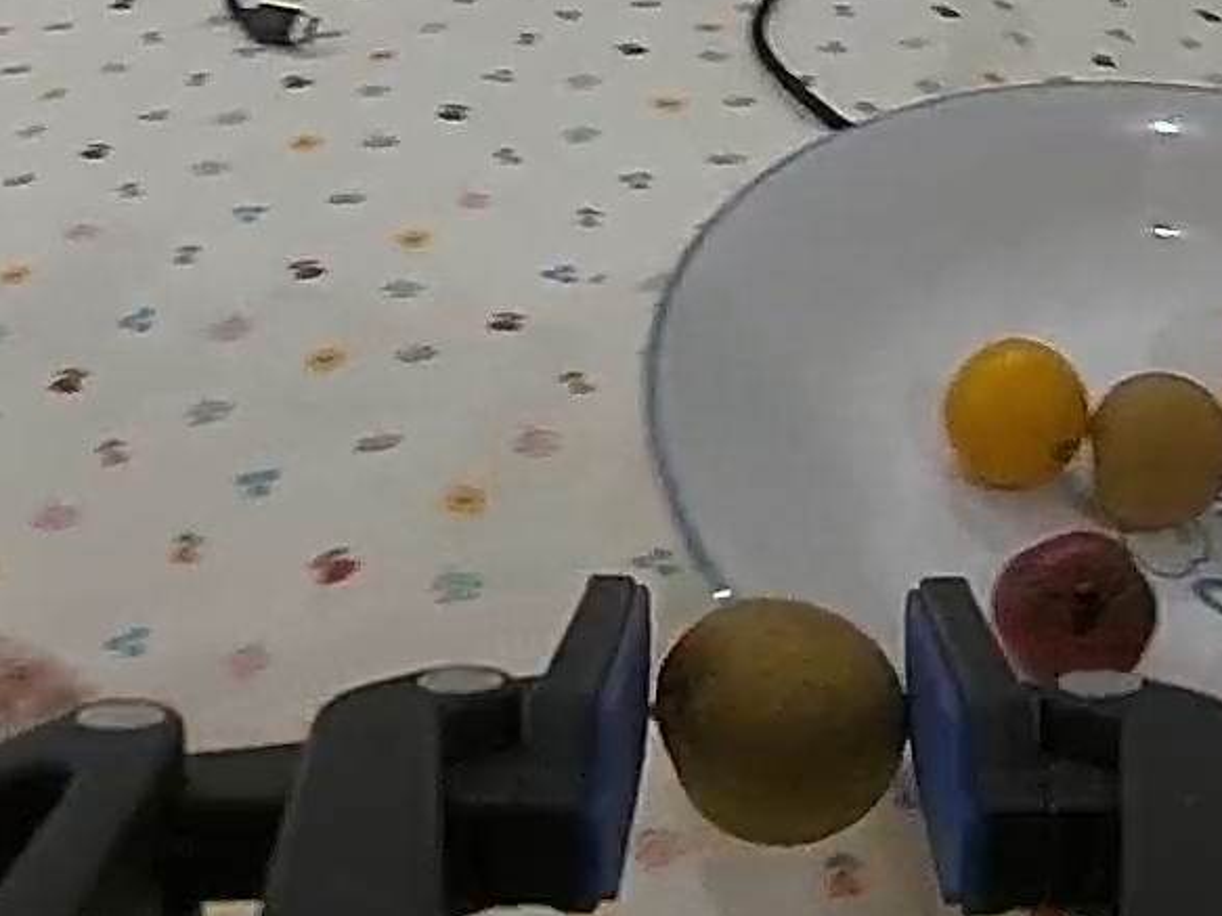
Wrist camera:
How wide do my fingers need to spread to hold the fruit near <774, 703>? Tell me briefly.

2.0 centimetres, roughly.

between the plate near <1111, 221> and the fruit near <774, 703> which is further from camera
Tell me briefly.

Looks like the plate.

